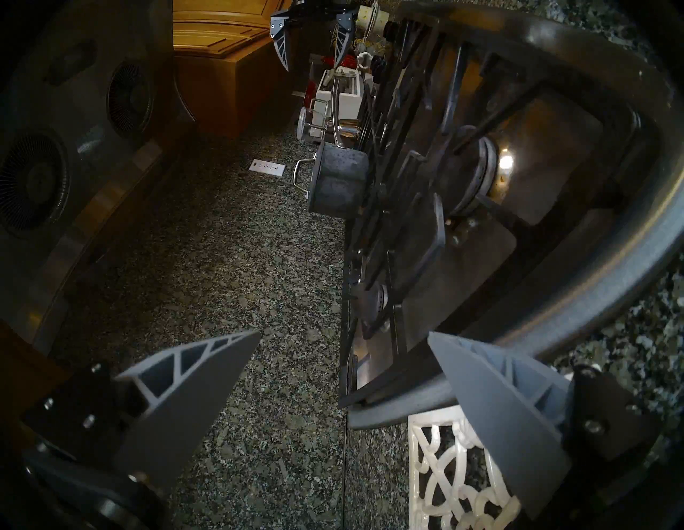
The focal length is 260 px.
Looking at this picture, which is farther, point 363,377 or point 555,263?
point 363,377

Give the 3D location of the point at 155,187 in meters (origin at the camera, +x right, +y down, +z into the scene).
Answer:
(-0.542, -0.231, 0.690)

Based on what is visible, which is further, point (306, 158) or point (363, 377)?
point (306, 158)

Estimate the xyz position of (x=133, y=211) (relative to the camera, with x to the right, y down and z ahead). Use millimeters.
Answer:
(-546, -143, 611)

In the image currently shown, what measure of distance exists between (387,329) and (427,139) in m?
0.22

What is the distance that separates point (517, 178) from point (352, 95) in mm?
908

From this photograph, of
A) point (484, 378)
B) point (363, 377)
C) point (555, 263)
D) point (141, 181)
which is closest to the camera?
point (484, 378)

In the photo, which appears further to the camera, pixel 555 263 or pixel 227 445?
pixel 227 445

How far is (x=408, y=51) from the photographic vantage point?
1.249 feet

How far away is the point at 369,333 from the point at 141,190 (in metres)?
0.72

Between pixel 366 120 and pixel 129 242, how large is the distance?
68.3 cm

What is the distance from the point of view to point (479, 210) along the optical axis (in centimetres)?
21.7

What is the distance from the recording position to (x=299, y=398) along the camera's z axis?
465 mm

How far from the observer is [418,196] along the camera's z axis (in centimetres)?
28.3

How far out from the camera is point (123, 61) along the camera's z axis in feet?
1.57

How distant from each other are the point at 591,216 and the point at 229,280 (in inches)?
23.94

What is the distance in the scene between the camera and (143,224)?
611 mm

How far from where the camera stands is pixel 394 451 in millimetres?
266

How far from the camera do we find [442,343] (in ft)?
0.31

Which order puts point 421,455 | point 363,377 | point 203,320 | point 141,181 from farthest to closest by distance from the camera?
point 141,181 > point 203,320 > point 363,377 > point 421,455

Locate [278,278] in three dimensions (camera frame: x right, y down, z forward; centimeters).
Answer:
(-14.8, 3.0, 61.4)

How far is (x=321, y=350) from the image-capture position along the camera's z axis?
0.53 metres

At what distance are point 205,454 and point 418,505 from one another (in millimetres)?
368
